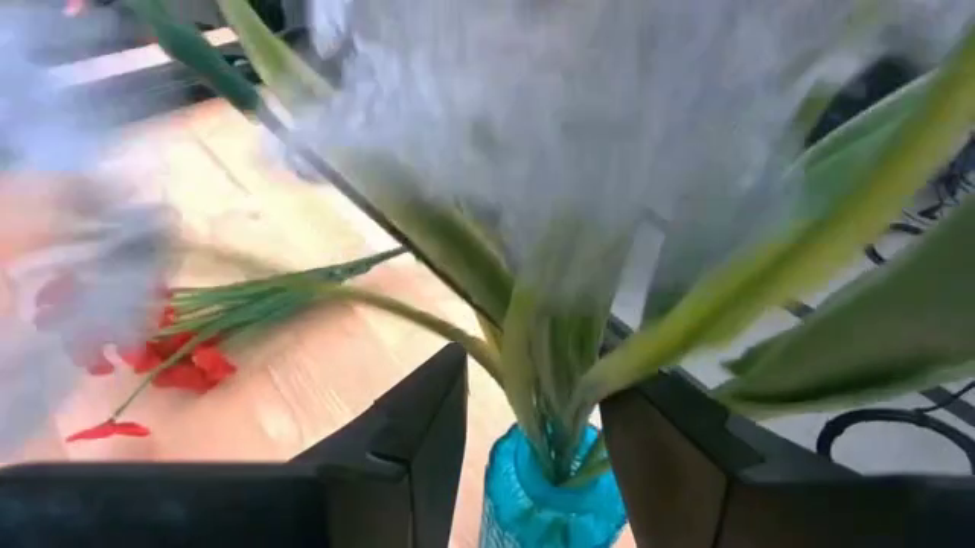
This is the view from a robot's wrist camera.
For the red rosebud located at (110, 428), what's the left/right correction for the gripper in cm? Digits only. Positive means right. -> -22.9
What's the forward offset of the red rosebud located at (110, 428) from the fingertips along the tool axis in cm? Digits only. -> 13.5
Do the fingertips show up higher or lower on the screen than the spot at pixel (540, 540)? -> higher
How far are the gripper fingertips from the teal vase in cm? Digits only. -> 8.2
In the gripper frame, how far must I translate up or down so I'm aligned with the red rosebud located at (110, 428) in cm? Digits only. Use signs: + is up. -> -12.5
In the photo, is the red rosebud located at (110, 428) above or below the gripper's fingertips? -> below
